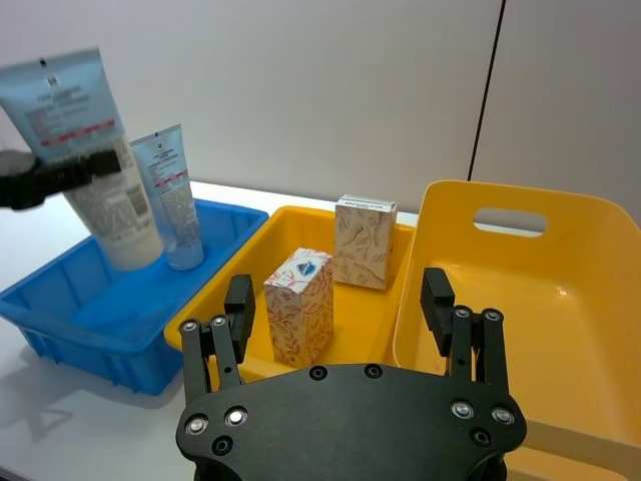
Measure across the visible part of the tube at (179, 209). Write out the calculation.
True size ≈ 16.8 cm
Edges: (155, 134), (197, 264)
Size in pixels = √((197 - 155)² + (264 - 134)²) = 137 px
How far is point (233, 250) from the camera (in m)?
0.425
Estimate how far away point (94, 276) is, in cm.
45.8
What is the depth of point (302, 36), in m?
0.550
